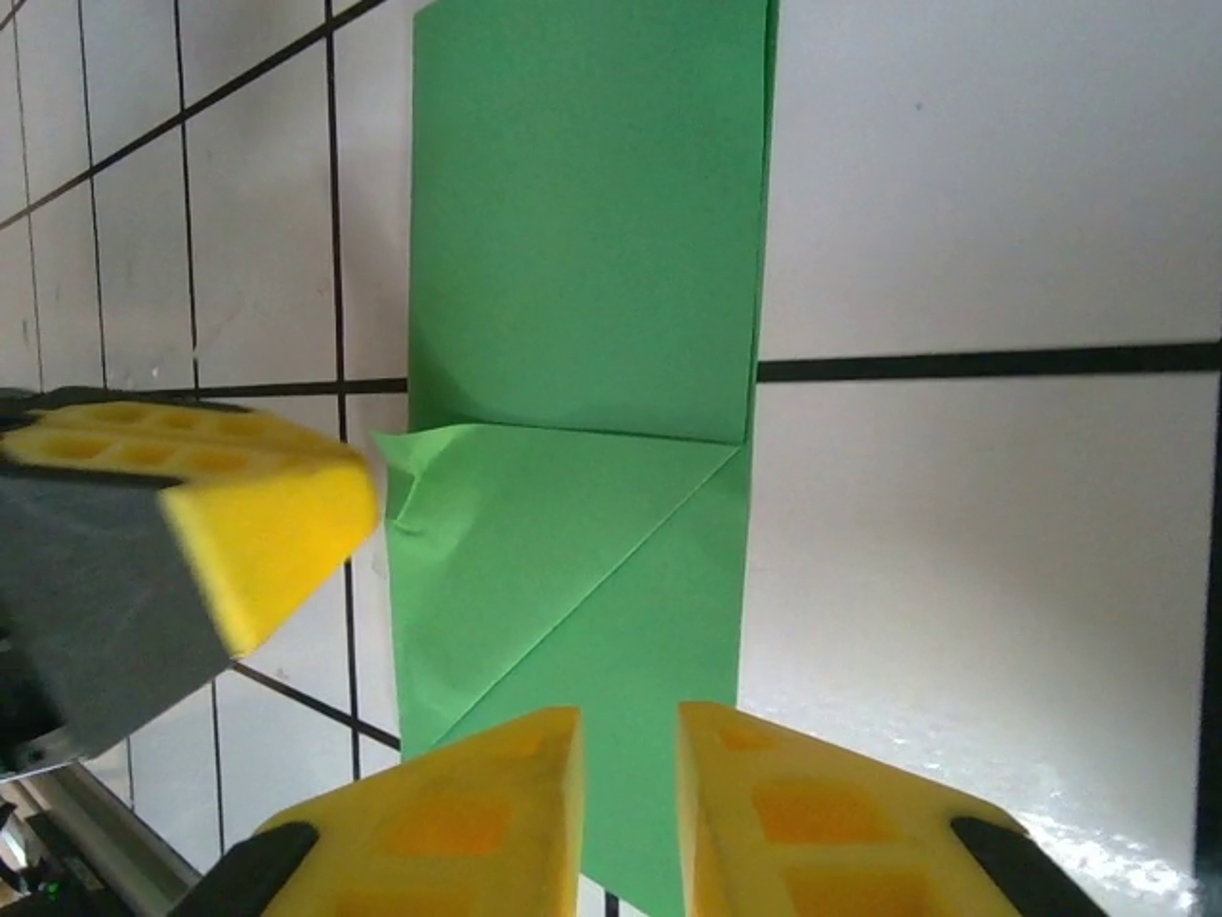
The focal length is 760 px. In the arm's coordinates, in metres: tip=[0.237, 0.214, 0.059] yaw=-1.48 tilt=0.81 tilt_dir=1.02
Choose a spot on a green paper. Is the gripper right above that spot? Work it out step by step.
Green paper: at (566, 501)
Going straight down, the gripper lands at: (806, 658)
Offset right in the picture ≈ -0.055 m
Offset up in the picture ≈ 0.026 m
Picture right, in the arm's axes = (cos(yaw), sin(yaw)) = (cos(-1.48), sin(-1.48)) = (0.091, -0.996)
Picture up, in the arm's axes = (-sin(yaw), cos(yaw)) = (0.996, 0.091)
Move = offset right × picture right + offset up × picture up = -0.055 × (0.091, -0.996) + 0.026 × (0.996, 0.091) = (0.021, 0.057) m
New position = tip + move = (0.237, 0.214) + (0.021, 0.057) = (0.258, 0.271) m
Distance to move = √(0.021² + 0.057²) = 0.061 m
Lined up (within 0.02 m)? 0.061 ≥ 0.02, so no
